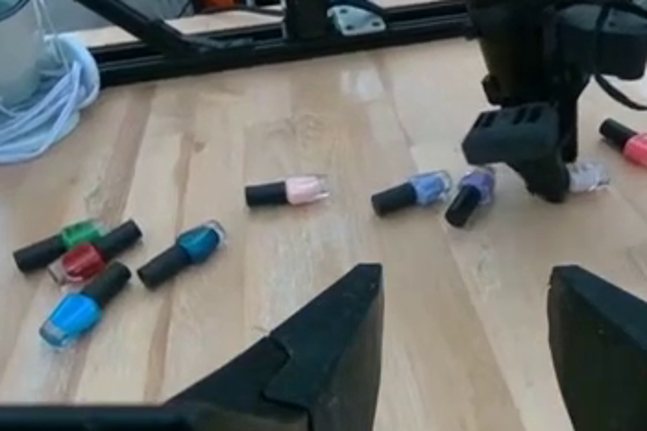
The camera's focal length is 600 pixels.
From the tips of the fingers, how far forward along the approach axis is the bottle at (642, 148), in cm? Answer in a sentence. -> The remaining forward travel before the fingers are even with the bottle at (642, 148) is 35.5 centimetres.
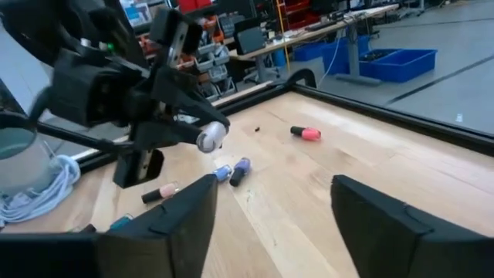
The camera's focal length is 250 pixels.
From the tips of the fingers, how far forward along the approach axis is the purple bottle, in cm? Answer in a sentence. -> The remaining forward travel before the fingers are even with the purple bottle is 27.7 centimetres.
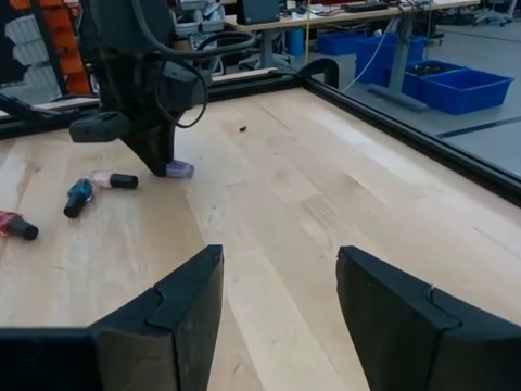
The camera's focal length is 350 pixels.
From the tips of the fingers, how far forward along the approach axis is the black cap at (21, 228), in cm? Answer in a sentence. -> The remaining forward travel before the fingers are even with the black cap at (21, 228) is 21.6 centimetres.
